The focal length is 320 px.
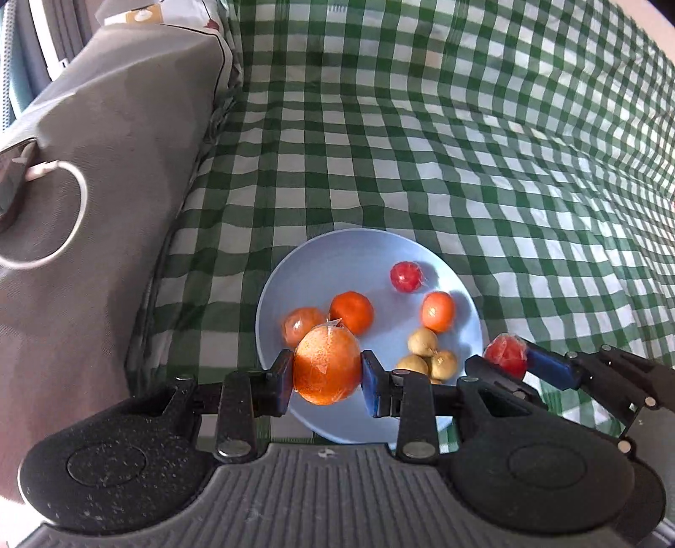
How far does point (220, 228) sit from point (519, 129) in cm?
57.9

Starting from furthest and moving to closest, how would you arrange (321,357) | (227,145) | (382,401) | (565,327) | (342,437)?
(227,145)
(565,327)
(342,437)
(321,357)
(382,401)

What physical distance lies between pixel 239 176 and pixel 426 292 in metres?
0.246

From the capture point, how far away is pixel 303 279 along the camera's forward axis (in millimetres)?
276

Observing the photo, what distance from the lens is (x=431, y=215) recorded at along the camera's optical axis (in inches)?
14.11

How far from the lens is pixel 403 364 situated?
24.5 cm

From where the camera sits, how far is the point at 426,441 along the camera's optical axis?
0.063 m

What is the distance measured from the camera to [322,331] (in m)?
0.143

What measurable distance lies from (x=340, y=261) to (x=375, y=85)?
0.383m

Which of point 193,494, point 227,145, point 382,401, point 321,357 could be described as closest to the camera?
point 193,494

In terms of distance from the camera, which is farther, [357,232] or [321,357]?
[357,232]

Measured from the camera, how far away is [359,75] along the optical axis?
18.33 inches

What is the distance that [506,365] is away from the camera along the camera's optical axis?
156 millimetres

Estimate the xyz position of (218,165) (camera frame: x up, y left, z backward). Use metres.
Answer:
(0.142, 0.135, -0.352)

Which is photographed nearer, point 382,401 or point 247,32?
point 382,401

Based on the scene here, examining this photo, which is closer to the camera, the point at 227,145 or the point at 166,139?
the point at 166,139

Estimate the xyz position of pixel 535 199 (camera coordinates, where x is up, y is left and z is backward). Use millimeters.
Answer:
(125, -321, -398)

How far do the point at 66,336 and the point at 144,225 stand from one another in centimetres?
11.7

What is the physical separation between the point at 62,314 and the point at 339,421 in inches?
8.06

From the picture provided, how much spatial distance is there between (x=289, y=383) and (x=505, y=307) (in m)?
0.281

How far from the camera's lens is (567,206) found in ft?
1.322

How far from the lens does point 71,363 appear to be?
0.431ft

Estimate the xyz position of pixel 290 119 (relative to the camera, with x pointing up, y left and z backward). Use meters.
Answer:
(0.236, 0.056, -0.416)
